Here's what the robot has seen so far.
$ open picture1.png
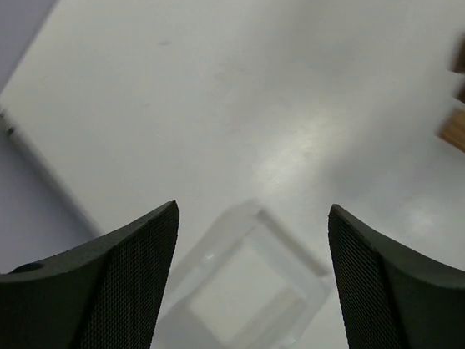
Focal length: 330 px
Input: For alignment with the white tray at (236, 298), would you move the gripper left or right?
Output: left
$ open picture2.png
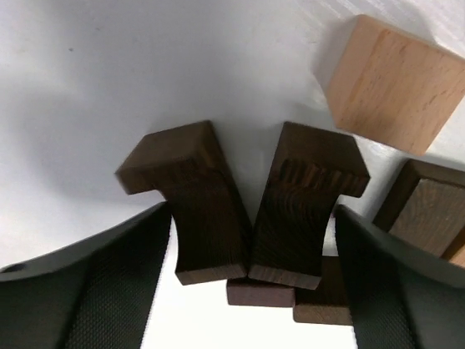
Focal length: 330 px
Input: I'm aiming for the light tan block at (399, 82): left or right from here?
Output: right
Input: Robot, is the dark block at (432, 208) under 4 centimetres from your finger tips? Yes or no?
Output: No.
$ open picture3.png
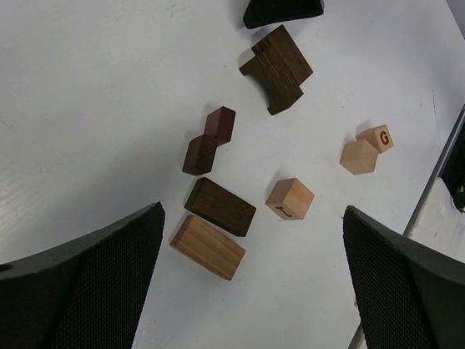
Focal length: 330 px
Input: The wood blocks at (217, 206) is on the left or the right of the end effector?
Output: left
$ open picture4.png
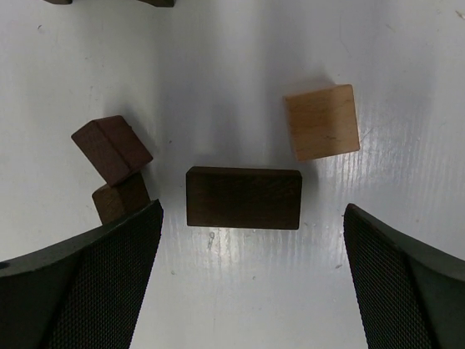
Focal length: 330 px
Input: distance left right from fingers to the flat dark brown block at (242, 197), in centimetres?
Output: left by 0.5
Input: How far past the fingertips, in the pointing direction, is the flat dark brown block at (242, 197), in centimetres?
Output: 1.5
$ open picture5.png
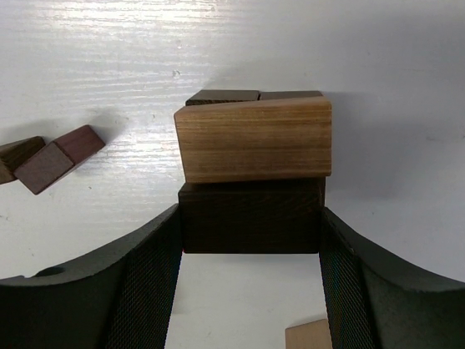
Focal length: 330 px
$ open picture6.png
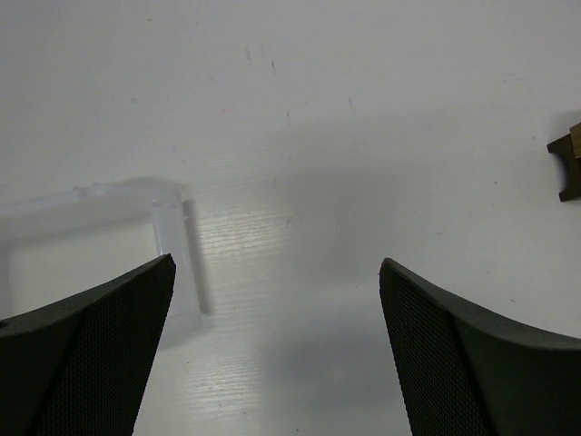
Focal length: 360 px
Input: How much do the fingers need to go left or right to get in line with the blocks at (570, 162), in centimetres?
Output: right by 26.6
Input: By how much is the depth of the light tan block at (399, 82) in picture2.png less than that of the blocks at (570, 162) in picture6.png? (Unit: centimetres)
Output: 24.0
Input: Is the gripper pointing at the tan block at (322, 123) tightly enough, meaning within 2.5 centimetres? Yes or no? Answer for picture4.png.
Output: No.
